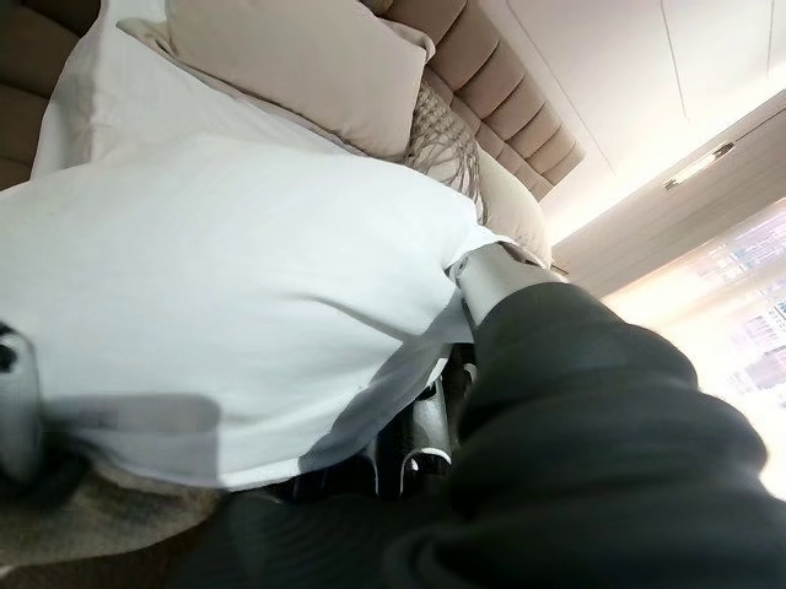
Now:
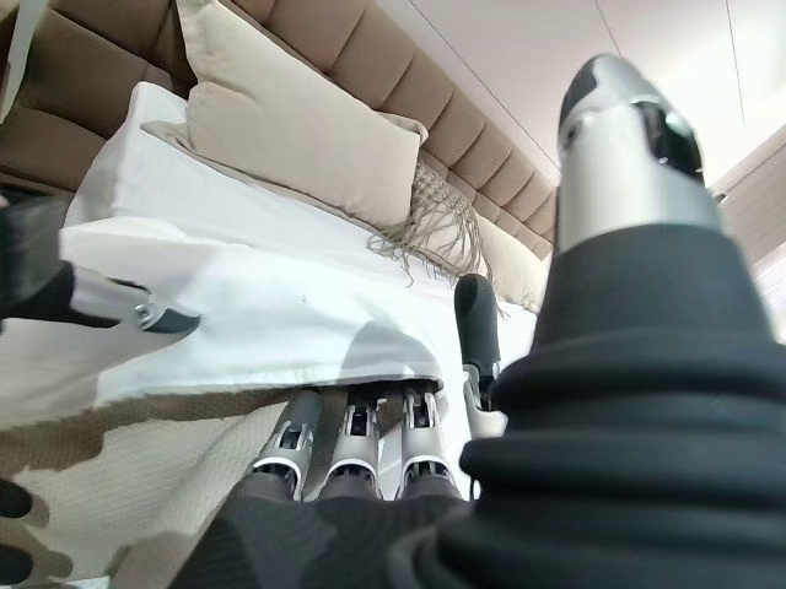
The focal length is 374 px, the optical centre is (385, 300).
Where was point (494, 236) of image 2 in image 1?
[494, 173]
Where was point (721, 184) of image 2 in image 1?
[729, 134]
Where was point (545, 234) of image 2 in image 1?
[547, 173]
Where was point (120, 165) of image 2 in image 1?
[97, 70]
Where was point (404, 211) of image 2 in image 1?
[403, 141]
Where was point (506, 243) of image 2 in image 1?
[505, 182]
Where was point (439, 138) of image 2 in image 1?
[446, 56]
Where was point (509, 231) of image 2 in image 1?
[510, 168]
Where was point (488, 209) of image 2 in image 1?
[491, 142]
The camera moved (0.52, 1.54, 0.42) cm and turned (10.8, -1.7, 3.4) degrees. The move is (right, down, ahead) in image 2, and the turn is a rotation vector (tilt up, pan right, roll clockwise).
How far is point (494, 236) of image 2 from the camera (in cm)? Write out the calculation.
Match in image 1: (494, 173)
Lens distortion: small
Without the rotation = (494, 173) rotated by (-10.8, 1.7, -3.4) degrees = (495, 241)
Parallax in y = 241 - 236 = 5 px, too small to triangulate
Depth: about 133.2 cm
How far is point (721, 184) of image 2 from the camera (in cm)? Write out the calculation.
Match in image 1: (729, 134)
Lens distortion: small
Without the rotation = (729, 134) rotated by (-10.8, 1.7, -3.4) degrees = (718, 190)
Parallax in y = 190 - 184 = 6 px, too small to triangulate
Depth: about 203.2 cm
